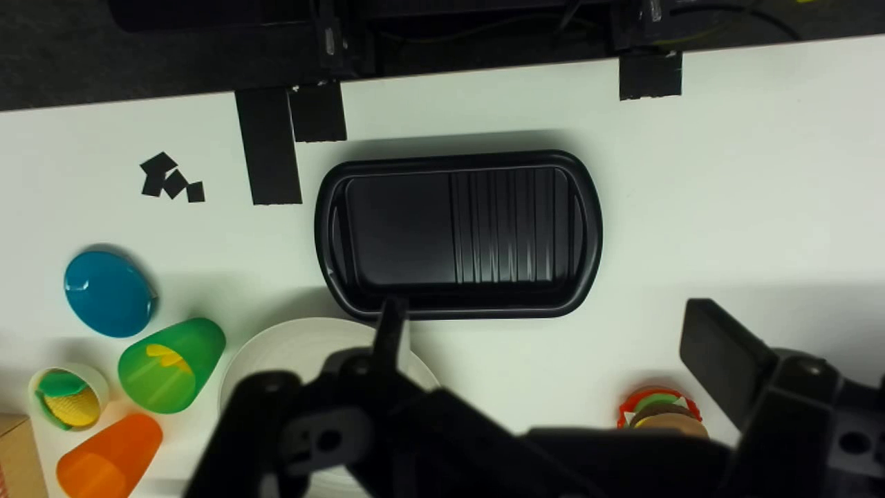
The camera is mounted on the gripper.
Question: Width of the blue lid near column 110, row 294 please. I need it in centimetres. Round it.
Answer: Approximately 10 cm.

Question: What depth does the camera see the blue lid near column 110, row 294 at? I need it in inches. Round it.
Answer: Approximately 21 in.

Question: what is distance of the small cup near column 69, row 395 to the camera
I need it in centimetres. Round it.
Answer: Approximately 53 cm.

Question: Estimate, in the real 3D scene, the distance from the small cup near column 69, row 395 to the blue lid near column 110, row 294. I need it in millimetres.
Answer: Approximately 112 mm.

